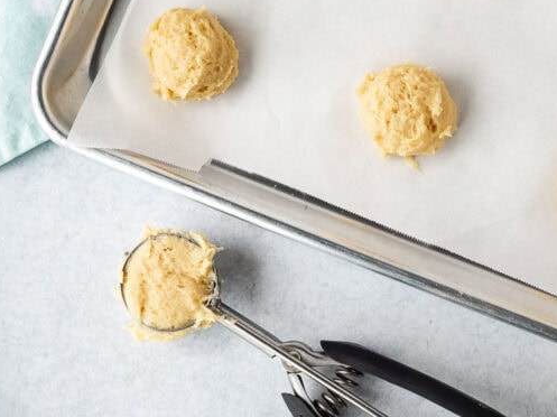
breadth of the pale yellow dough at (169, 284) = 1.8 inches
